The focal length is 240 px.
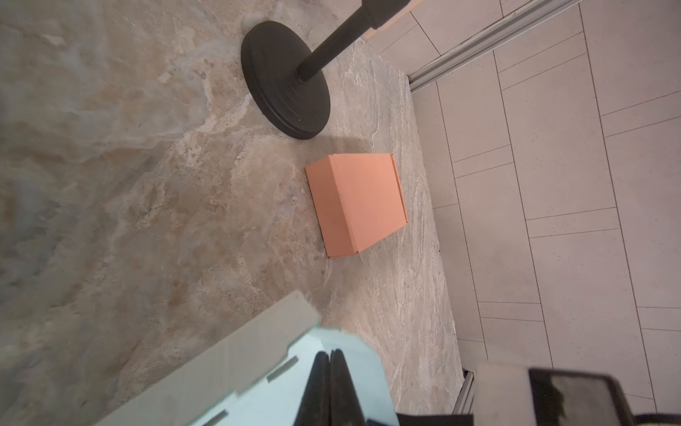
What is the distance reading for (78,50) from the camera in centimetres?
14.6

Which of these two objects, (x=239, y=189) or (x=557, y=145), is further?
(x=557, y=145)

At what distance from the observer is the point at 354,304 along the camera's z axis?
0.31 m

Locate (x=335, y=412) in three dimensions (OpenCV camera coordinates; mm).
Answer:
(2, 46, 63)

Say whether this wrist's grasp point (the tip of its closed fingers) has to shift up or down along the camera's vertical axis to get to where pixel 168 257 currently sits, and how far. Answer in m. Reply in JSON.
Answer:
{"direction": "up", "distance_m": 0.031}

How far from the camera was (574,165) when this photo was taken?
0.47m

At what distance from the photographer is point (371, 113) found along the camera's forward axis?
418 millimetres

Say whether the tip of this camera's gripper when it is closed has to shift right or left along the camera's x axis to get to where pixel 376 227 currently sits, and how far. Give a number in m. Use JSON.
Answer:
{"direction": "right", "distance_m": 0.060}

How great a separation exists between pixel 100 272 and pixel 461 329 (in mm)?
737

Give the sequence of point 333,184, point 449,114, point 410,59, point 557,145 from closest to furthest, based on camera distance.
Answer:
point 333,184 → point 557,145 → point 410,59 → point 449,114

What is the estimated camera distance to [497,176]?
1.809 ft

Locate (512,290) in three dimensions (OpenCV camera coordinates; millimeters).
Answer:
(432, 141, 556)

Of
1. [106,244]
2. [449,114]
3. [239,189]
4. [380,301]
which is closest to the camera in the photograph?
[106,244]

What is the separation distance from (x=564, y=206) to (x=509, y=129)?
0.19 meters

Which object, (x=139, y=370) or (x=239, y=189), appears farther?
(x=239, y=189)

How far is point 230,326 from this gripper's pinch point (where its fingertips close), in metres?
0.12

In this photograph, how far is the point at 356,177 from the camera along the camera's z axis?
0.906 feet

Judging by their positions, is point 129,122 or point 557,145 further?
point 557,145

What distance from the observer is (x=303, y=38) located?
309 millimetres

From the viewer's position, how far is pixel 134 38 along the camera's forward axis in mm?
168

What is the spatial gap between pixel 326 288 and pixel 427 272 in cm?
31.3

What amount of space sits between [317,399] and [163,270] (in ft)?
0.48

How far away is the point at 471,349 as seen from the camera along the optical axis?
62.6 cm

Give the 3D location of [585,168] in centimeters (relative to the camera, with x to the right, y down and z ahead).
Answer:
(50.0, -10.6, 46.3)

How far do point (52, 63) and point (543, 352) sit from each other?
83.1cm

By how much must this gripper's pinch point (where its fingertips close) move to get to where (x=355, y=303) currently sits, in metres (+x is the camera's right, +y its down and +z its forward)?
(0.036, 0.043, 0.216)

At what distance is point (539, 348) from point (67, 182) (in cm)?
79.4
